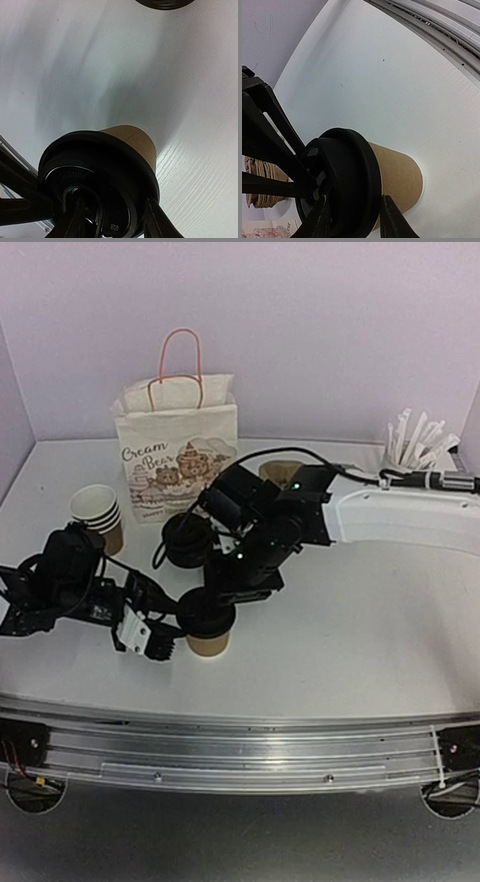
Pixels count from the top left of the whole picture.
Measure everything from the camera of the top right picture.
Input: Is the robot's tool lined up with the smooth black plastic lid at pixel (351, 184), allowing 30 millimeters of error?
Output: Yes
